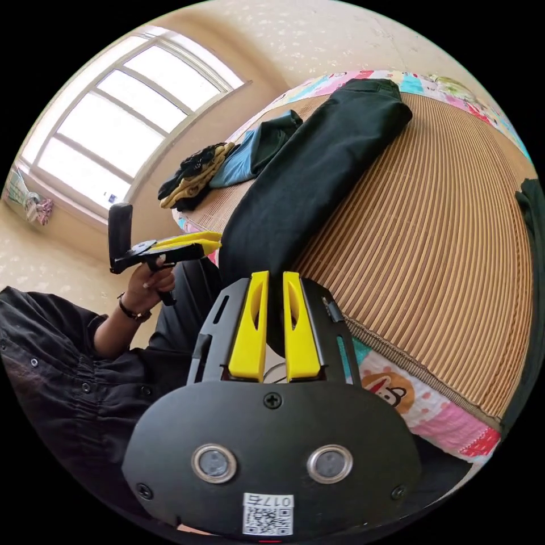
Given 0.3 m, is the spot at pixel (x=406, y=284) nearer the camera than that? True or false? true
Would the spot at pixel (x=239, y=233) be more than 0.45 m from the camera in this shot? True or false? false
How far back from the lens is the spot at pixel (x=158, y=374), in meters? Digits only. 0.213
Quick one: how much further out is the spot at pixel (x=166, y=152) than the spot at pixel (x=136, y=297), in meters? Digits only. 0.580
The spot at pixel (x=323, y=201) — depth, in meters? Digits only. 0.175
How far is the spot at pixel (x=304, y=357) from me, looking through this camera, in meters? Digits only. 0.064
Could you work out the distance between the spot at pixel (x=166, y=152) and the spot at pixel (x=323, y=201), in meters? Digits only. 1.339
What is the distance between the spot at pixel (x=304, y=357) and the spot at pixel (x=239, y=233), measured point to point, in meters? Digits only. 0.202
